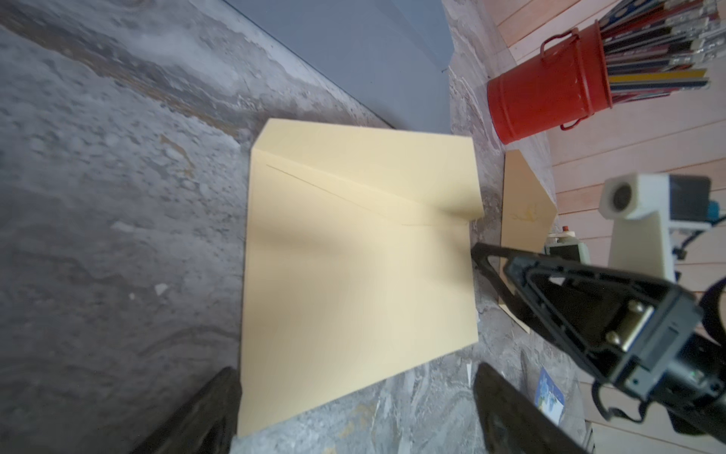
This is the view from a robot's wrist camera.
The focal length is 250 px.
Which direction, left or right, aligns the end effector with the manila envelope at 528,207? Answer: Right
Is the manila envelope at 528,207 still farther away than 500 mm along the line the tool tip is pointing? Answer: No
